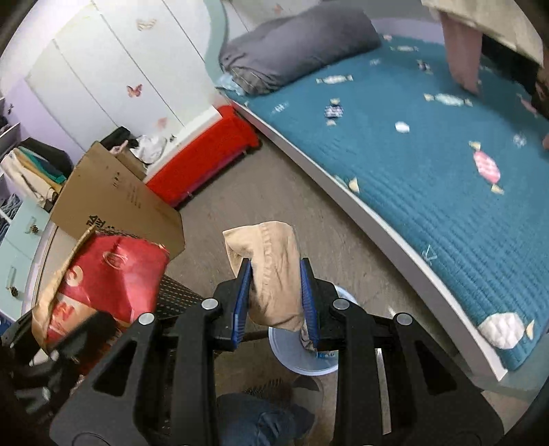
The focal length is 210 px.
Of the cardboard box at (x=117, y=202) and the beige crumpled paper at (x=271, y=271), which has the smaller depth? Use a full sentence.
Weighing the cardboard box at (x=117, y=202) against the beige crumpled paper at (x=271, y=271) for camera distance, the nearer is the beige crumpled paper.
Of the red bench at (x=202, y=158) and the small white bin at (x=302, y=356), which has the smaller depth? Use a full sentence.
Weighing the red bench at (x=202, y=158) against the small white bin at (x=302, y=356) for camera distance, the nearer is the small white bin.
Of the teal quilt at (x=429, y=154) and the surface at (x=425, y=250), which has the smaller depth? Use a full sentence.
Weighing the teal quilt at (x=429, y=154) against the surface at (x=425, y=250) for camera distance, the nearer is the surface at (x=425, y=250).
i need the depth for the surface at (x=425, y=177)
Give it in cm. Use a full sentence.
The estimated depth of the surface at (x=425, y=177) from the camera is 36.6 cm.
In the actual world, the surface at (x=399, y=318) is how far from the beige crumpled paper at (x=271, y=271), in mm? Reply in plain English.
Straight-line distance, the surface at (x=399, y=318) to the beige crumpled paper at (x=271, y=271): 68 mm.
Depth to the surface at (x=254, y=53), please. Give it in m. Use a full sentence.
In camera coordinates, the surface at (x=254, y=53) has a depth of 0.837 m.
